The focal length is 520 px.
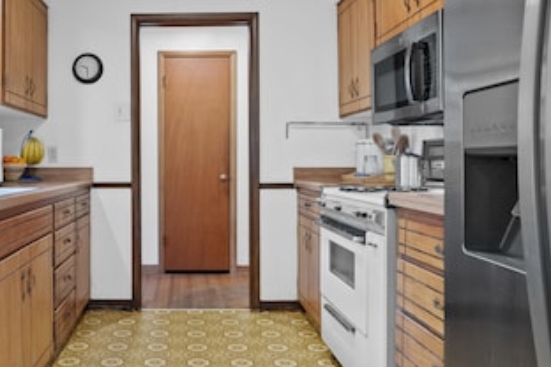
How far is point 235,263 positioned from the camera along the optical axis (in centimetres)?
526

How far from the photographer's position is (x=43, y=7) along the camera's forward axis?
133 inches

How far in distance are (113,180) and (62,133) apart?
0.51 m

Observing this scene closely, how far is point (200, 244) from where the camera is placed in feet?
16.7

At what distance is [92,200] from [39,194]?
1435 mm

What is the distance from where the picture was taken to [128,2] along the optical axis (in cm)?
363

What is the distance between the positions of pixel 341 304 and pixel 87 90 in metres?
2.28

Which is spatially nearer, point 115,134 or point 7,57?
point 7,57

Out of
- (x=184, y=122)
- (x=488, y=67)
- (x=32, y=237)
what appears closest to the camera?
(x=488, y=67)

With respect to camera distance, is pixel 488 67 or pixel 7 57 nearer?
pixel 488 67

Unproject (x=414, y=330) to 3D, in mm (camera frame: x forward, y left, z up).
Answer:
(2021, -470, -522)

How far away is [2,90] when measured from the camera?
262cm

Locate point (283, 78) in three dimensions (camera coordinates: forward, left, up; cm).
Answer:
(384, -3, 76)

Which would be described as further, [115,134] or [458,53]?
[115,134]

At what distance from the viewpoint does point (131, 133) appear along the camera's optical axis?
3.65m

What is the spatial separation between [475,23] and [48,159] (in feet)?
10.5

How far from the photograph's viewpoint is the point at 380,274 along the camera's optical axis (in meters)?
2.22

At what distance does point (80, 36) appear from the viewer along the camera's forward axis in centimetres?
357

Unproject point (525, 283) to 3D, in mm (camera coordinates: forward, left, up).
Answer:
(962, -395, -161)

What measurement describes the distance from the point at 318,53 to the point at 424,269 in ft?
7.60

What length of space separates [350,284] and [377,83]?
43.1 inches

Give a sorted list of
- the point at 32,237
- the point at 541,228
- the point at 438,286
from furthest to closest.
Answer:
1. the point at 32,237
2. the point at 438,286
3. the point at 541,228

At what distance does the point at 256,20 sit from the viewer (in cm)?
379
